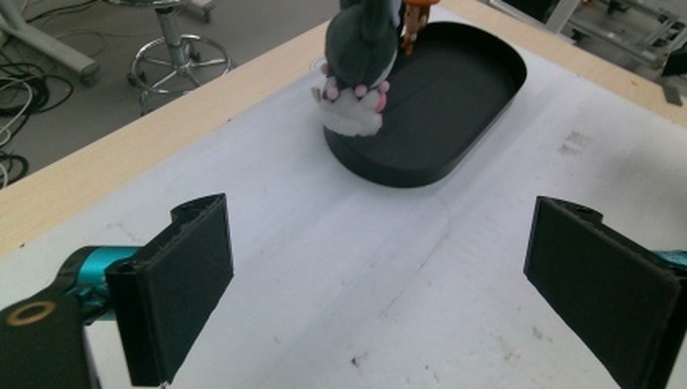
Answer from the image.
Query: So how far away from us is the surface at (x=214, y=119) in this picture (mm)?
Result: ~388 mm
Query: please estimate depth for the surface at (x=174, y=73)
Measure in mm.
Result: ~1163 mm
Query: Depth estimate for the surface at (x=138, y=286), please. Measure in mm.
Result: ~62 mm
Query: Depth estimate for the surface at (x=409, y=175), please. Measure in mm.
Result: ~322 mm
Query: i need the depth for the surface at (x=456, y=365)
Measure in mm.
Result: ~252 mm
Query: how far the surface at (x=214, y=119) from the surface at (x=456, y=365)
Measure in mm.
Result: ~334 mm
